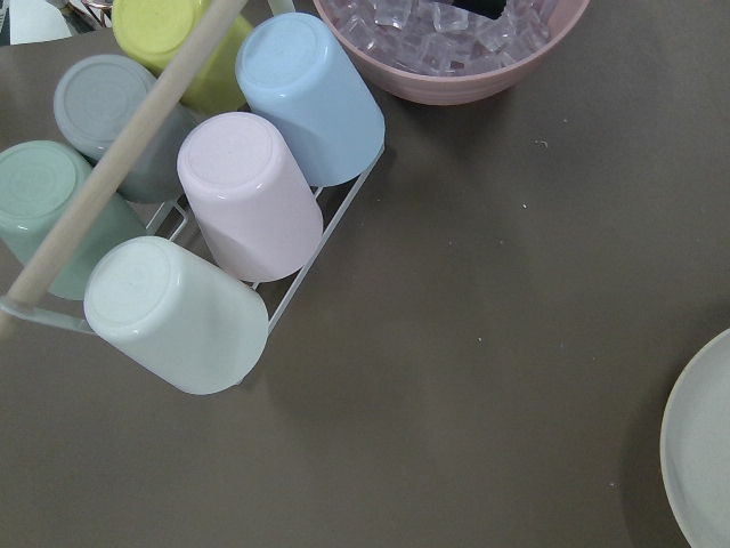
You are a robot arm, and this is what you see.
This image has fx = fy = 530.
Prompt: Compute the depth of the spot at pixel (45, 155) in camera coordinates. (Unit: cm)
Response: Around 28 centimetres.

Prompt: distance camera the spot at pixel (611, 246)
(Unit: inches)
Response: I'd say 16 inches.

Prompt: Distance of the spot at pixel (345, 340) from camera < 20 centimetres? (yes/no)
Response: No

